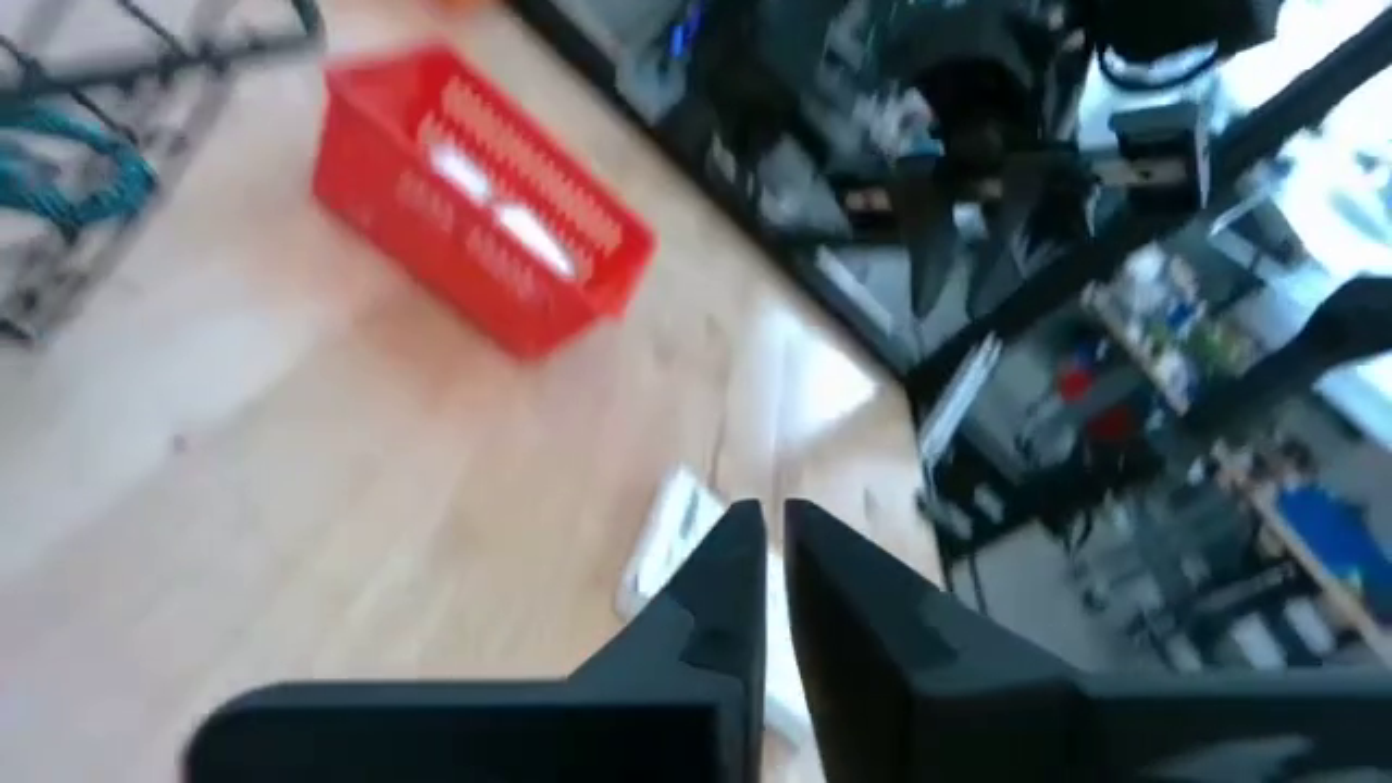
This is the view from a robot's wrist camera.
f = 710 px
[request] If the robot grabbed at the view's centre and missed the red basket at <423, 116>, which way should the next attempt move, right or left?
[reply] left
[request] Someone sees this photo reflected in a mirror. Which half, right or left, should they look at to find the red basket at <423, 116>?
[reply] right
